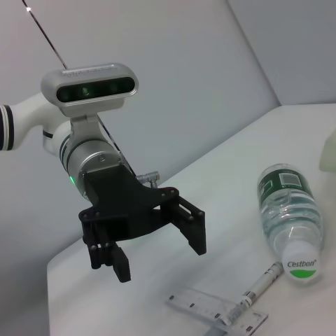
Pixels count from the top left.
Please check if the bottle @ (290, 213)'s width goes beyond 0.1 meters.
Nope
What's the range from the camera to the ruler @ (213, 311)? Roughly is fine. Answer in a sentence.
Along the camera's viewing axis, the ruler @ (213, 311) is 0.41 meters out.
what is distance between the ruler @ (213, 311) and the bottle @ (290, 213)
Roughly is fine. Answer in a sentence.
The 3D distance between the ruler @ (213, 311) and the bottle @ (290, 213) comes to 0.12 meters.
